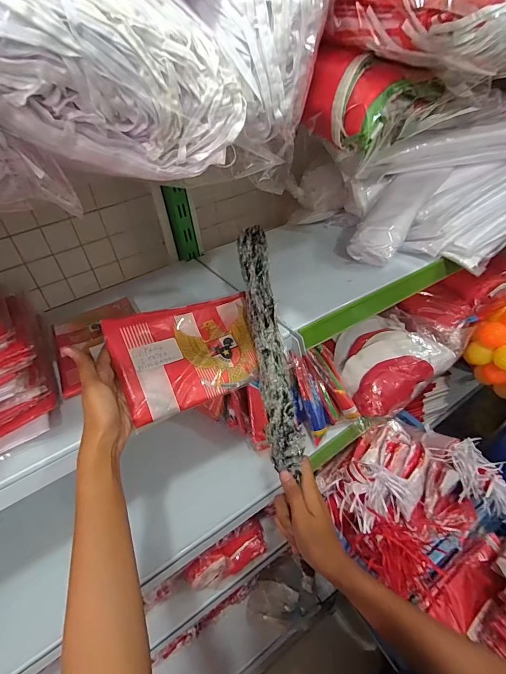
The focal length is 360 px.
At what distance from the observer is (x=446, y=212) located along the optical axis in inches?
27.15

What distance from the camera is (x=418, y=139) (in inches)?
29.78

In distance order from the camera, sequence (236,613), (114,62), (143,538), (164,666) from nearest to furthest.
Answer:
(114,62) < (143,538) < (164,666) < (236,613)

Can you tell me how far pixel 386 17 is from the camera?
23.4 centimetres

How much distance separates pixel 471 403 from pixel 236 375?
1259 millimetres

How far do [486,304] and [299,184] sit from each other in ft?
1.802

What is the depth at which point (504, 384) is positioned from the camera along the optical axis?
2.828ft

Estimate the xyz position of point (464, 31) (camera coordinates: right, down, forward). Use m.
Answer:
(0.137, -0.198, 0.232)

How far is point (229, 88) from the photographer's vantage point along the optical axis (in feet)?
0.691

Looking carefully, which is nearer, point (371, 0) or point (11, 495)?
point (371, 0)

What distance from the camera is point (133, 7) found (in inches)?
6.70

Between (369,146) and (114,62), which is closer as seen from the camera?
(114,62)

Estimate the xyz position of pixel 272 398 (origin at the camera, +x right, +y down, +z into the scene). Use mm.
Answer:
(25, 78, 459)

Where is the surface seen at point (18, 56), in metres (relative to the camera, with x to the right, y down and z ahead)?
(-0.100, -0.120, 0.153)

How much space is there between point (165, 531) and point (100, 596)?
0.387m

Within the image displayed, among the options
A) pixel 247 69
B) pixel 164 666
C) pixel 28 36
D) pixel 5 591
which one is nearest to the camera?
pixel 28 36

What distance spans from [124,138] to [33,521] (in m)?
0.917

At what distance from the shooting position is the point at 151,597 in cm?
82.0

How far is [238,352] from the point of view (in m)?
0.501

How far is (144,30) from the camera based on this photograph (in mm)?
174

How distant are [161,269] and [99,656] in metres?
0.612

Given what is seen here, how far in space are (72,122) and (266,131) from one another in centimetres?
13.0

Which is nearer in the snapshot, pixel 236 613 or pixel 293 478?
pixel 293 478
